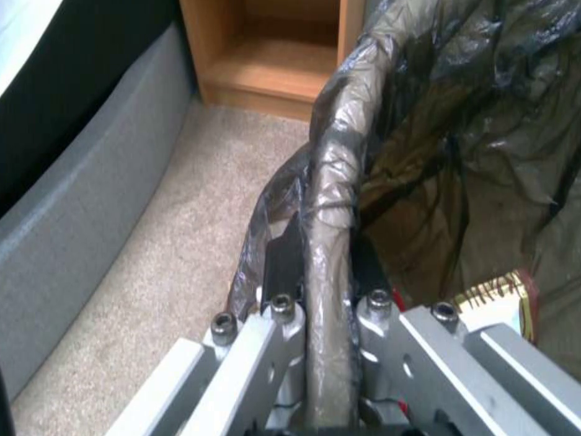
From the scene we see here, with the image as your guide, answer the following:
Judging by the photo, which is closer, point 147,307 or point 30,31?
point 30,31

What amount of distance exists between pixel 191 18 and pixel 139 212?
1.229ft

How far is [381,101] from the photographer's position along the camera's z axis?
0.449ft

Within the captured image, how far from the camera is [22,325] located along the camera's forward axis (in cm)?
47.6

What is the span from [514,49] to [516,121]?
39mm

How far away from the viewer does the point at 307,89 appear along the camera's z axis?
2.551 ft

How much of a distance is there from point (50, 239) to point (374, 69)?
1.863 feet

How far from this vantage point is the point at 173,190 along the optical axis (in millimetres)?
739

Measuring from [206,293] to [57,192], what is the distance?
28.3cm

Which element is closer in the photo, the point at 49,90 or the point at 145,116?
the point at 49,90

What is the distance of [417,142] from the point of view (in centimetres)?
20.4

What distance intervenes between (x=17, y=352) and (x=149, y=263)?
23.1 centimetres

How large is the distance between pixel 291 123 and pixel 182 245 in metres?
0.37

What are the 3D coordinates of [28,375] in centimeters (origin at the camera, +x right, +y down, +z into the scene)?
(-44.3, 20.0, 50.4)

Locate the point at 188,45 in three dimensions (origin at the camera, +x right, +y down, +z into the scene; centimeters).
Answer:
(-26.6, -33.9, 79.0)

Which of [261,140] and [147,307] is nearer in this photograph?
[147,307]

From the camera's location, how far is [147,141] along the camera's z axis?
0.68 m

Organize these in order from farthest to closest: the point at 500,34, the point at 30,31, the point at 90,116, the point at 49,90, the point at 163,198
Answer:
the point at 163,198
the point at 90,116
the point at 49,90
the point at 30,31
the point at 500,34

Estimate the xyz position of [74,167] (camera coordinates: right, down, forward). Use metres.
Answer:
(-0.374, -0.066, 0.518)

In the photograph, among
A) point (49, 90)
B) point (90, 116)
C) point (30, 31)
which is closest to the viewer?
point (30, 31)

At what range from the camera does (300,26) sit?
3.075ft

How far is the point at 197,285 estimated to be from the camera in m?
0.61

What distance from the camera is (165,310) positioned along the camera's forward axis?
1.921 ft
